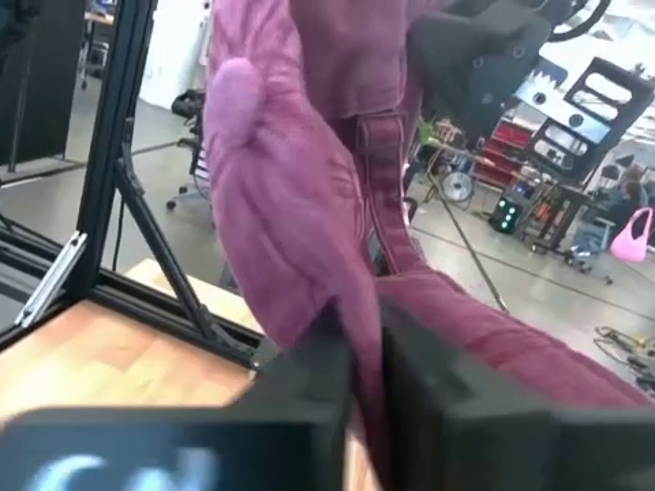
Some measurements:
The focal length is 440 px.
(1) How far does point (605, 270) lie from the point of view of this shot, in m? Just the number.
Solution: 4.595
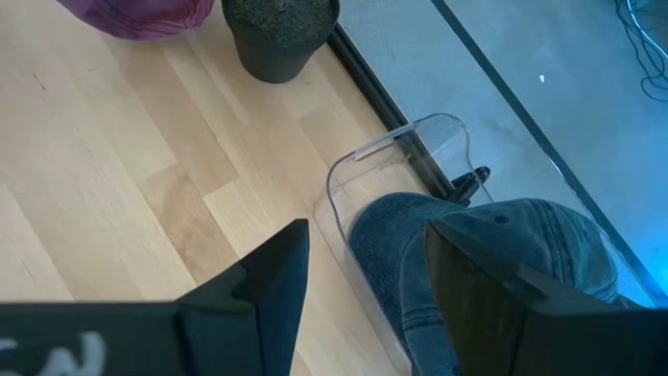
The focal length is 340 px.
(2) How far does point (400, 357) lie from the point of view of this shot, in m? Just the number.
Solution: 0.372
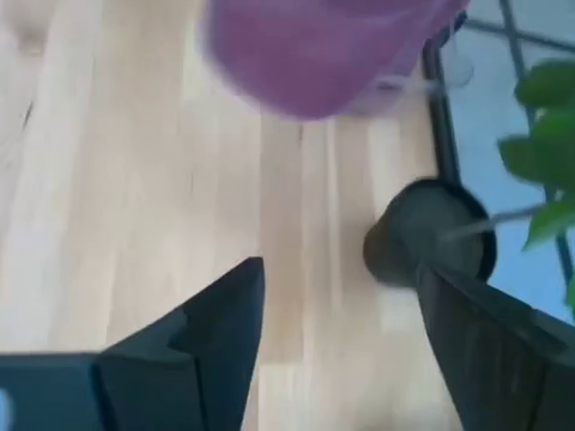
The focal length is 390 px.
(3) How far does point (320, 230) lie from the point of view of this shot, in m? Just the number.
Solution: 0.442
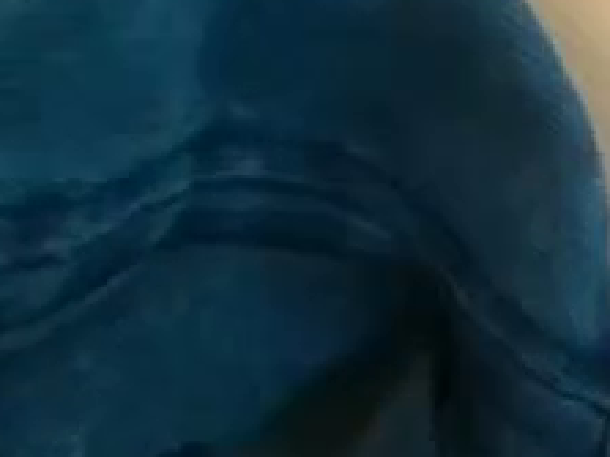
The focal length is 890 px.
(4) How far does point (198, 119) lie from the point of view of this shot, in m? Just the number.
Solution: 0.104
